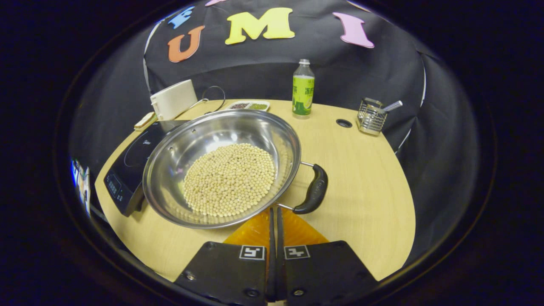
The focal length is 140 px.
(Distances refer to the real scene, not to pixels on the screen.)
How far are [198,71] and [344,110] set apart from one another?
2.652 feet

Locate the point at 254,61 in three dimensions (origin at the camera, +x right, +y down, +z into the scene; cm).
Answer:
(-9.3, -52.7, 50.8)

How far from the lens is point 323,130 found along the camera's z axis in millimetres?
356

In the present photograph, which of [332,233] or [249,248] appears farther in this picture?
[332,233]

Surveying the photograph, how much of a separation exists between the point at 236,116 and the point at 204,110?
1.149 ft

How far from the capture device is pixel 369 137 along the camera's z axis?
1.082 ft

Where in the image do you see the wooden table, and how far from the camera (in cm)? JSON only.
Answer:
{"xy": [365, 178], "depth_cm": 22.3}

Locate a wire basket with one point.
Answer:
(370, 117)

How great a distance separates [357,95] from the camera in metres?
0.52

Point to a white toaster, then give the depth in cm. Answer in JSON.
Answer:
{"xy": [173, 100], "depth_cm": 41.9}

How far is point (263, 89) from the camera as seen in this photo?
2.013 ft

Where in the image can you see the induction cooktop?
(131, 163)

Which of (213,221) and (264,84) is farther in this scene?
(264,84)

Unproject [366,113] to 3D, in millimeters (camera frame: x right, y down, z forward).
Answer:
(271, -141, 310)

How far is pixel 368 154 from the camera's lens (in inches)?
10.73

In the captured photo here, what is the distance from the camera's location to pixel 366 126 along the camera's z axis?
12.90 inches

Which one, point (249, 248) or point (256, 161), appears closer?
point (249, 248)

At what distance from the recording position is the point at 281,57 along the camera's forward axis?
0.48 m

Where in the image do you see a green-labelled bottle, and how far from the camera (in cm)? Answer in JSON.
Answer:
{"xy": [302, 89], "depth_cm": 33.4}

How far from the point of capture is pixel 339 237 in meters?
0.14

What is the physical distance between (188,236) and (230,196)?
110mm

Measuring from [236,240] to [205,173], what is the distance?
18.1 centimetres
